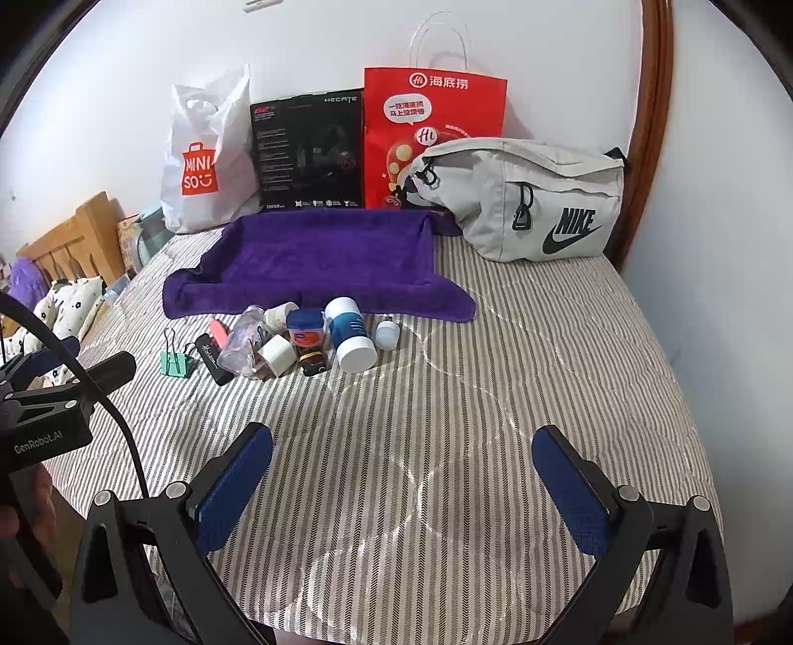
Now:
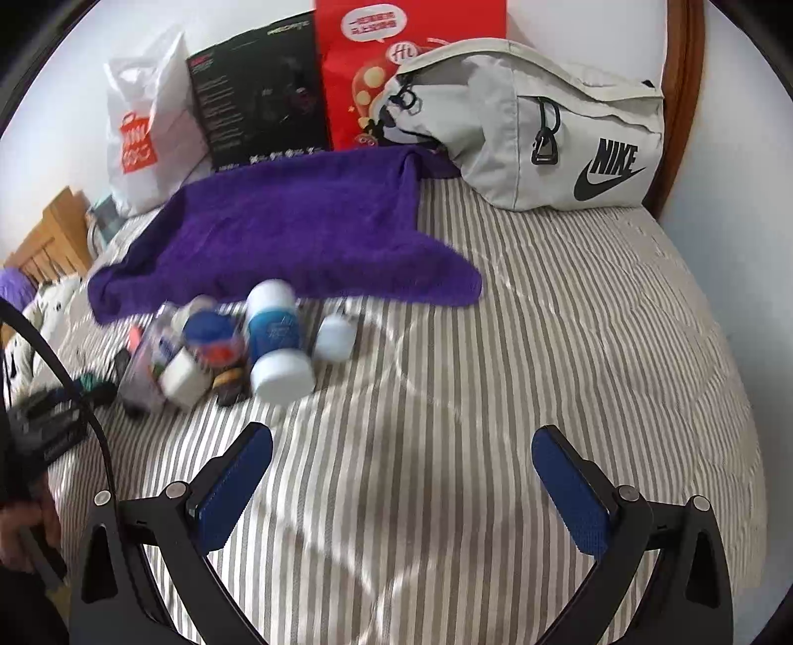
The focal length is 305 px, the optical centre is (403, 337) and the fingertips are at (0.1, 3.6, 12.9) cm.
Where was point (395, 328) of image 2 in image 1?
[422, 332]
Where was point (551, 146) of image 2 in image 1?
[526, 217]
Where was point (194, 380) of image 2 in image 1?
[288, 355]
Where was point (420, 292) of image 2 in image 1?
[436, 312]
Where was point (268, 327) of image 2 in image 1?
[348, 324]
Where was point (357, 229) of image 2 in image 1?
[390, 269]
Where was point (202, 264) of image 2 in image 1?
[269, 283]
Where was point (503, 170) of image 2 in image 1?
[492, 234]
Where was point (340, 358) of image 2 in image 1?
[390, 347]
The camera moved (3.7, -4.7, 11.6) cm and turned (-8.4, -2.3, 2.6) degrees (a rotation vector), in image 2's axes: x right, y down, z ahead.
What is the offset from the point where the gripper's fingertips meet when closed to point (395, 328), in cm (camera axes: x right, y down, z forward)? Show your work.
In image 1: (422, 332)
Lens distortion: small
Corrected for the turn = (422, 332) rotated by (8.4, 2.3, -2.6) degrees = (433, 286)
Shift in y = 286 - 328 = -42 px
Pixels from centre = 286 - 337 = -51 px
Depth = (focal length * move down - pixels from centre * move ahead) / shift = (305 * (-4.7) - (-51) * 11.6) / (-42) = (-1433.5 - (-591.6)) / (-42) = -841.9 / (-42) = 20.0 cm
Right of the camera = (x - centre x) * depth / focal length = (395 - 403) * 20.0 / 305 = -0.5 cm
Down from the camera = (y - centre y) * depth / focal length = (328 - 337) * 20.0 / 305 = -0.6 cm
From the fingertips = (right, down, depth) - fingertips = (-0.5, -0.6, 20.0) - (0.1, 3.6, 12.9) = (-0.6, -4.2, 7.1) cm
Between the fingers? no
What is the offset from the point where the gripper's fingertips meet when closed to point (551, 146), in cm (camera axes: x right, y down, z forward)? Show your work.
In image 1: (526, 217)
Lens distortion: too large to triangulate
Depth by eye ≈ 21.5 cm
Right of the camera ≈ 13.6 cm
Down from the camera ≈ -17.5 cm
From the fingertips = (right, down, depth) - fingertips = (13.6, -17.5, 21.5) - (0.1, 3.6, 12.9) = (13.5, -21.1, 8.6) cm
Between the fingers? no
